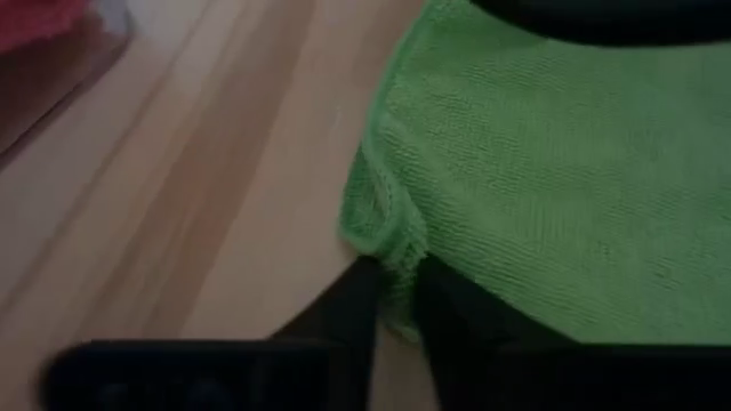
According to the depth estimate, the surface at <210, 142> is 12.5 centimeters from the camera.
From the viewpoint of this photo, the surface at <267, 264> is 10.8 centimeters away.
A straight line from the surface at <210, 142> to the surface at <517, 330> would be 10.9 centimeters long.
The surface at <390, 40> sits 14.9 centimeters from the camera.
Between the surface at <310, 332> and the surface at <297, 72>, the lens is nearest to the surface at <310, 332>.
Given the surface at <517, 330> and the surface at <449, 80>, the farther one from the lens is the surface at <449, 80>.
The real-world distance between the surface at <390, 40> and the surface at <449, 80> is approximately 3.2 centimeters.
